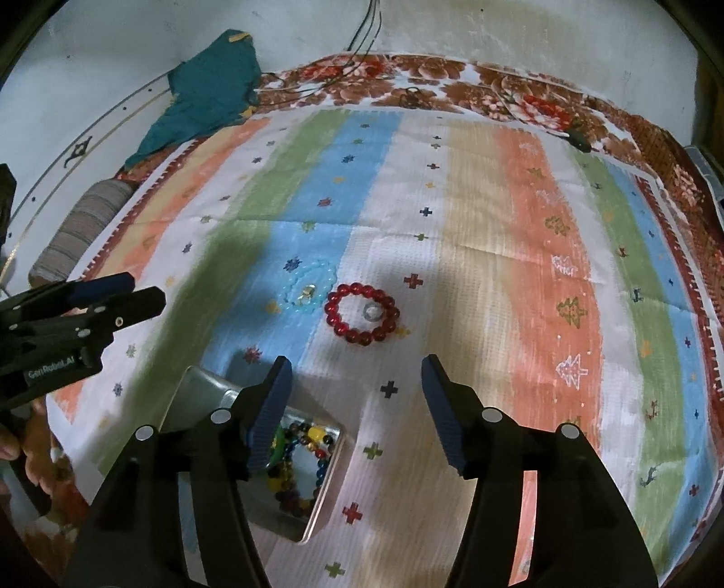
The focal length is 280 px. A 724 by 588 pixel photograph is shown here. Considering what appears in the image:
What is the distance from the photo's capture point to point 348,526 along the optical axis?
0.168 m

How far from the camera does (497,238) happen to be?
0.307 metres

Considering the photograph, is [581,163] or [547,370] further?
[581,163]

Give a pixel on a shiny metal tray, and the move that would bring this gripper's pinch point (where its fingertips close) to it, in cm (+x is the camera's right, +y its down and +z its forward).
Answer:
(195, 394), offset (-14.6, 4.9, 7.2)

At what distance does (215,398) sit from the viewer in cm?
22.5

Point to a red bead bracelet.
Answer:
(363, 314)

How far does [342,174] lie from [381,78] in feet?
1.639

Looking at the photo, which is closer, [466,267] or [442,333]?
[442,333]

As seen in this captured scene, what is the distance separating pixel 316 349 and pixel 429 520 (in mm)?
189

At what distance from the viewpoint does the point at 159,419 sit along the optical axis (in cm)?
22.3

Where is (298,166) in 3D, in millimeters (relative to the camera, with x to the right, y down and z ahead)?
(-108, -225, 438)

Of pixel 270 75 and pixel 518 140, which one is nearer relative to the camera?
pixel 518 140

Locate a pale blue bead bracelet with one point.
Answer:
(310, 286)

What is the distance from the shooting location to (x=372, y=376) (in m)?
0.242

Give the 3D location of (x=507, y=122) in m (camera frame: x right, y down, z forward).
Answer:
(0.334, -0.394, 0.479)

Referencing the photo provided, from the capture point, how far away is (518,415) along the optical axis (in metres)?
0.204

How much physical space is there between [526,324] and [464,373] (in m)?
0.086

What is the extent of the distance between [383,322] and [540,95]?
77.3 cm

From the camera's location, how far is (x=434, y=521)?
6.45 inches

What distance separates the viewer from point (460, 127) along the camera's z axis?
47.0 centimetres
